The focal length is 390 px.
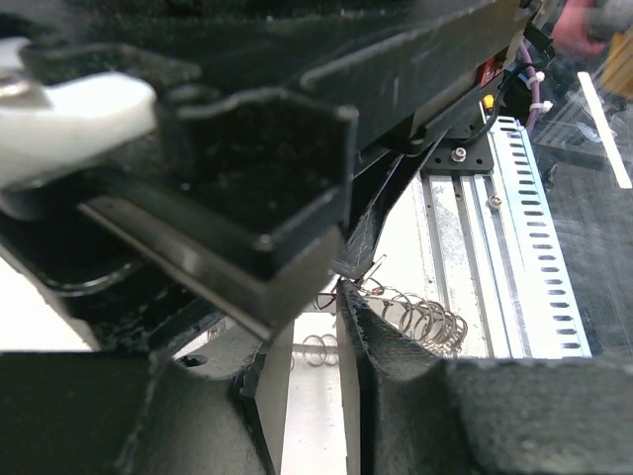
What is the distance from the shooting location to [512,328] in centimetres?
30.8

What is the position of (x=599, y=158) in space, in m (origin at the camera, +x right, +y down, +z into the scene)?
(0.282, -0.082, 0.382)

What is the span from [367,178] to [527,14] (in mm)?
48

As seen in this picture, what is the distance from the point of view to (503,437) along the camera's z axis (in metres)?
0.03

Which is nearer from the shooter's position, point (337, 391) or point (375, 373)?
point (375, 373)

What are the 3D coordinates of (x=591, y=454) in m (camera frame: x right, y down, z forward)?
(0.021, 0.016, 0.029)

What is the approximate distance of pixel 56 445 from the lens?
3.0 centimetres

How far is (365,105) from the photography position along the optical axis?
0.04 meters

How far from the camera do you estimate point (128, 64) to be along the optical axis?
0.120 ft

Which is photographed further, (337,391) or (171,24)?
(337,391)

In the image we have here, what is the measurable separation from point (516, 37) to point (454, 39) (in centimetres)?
3.7

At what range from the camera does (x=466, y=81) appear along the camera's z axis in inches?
2.86

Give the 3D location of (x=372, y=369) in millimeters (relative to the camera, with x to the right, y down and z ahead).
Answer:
(9, 22, 65)

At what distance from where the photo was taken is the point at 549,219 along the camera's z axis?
1.152 ft

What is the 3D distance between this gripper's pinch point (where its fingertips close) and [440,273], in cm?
20.3

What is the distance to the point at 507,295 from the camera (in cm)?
31.9

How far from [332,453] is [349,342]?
0.689 ft

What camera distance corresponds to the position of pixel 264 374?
0.233ft

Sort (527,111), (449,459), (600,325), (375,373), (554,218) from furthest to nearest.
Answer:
(527,111), (554,218), (600,325), (375,373), (449,459)

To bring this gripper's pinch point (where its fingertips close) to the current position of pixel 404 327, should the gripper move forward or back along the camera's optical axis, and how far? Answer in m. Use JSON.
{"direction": "forward", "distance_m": 0.154}

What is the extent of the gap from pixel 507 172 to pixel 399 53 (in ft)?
1.23

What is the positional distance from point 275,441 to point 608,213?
1.296 ft

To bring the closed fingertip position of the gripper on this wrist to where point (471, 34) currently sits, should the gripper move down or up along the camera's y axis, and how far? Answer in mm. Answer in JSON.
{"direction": "up", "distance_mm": 48}

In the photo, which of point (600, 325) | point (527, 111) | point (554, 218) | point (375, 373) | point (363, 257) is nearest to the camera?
point (375, 373)

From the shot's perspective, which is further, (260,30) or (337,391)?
(337,391)

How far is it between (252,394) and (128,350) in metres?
0.02

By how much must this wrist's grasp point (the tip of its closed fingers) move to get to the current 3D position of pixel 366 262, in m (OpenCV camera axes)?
(0.019, -0.010, -0.003)
